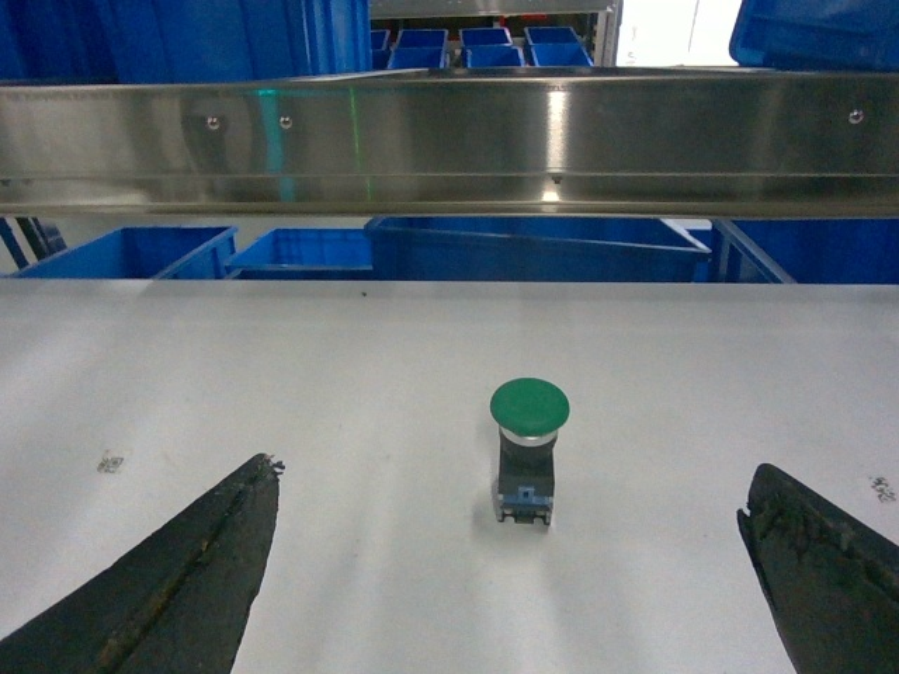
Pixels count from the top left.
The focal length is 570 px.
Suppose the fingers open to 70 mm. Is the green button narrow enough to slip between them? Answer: yep
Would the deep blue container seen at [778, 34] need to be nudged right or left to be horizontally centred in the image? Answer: left
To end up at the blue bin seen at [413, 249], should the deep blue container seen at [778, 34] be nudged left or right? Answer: left
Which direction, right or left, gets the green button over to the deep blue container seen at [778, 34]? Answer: right
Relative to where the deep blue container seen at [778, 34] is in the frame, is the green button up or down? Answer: down
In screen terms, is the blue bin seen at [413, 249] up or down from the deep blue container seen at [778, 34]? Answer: down
